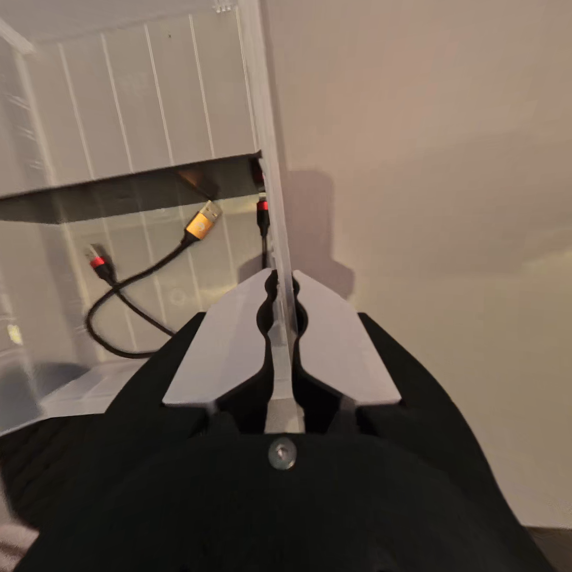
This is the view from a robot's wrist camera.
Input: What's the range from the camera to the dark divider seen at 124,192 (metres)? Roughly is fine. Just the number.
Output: 0.15
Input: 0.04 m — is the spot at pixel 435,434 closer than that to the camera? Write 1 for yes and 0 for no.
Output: 0
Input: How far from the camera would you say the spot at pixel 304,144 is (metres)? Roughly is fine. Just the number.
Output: 0.19
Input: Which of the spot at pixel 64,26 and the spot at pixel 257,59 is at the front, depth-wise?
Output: spot at pixel 257,59
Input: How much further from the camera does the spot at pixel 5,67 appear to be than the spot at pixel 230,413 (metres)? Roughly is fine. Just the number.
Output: 0.11
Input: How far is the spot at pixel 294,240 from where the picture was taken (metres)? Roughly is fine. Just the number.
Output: 0.20
